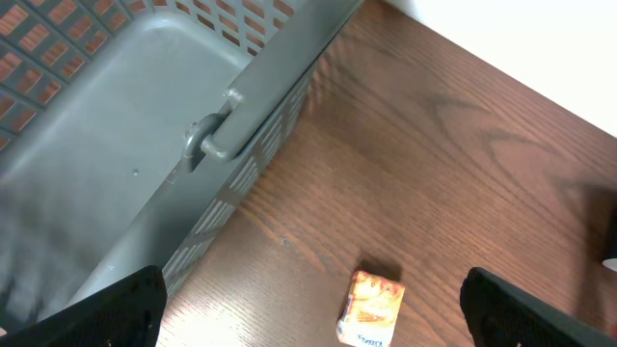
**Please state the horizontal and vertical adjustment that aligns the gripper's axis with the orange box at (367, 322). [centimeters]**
5.8 to the right; 20.7 down

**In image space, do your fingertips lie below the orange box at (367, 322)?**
no

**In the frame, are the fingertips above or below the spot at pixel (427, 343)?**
above

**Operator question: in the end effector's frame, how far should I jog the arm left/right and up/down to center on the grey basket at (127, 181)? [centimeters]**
21.2 to the left; 9.3 down

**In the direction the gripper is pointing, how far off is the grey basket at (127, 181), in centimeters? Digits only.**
24.7

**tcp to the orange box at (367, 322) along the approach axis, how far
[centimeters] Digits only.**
15.1

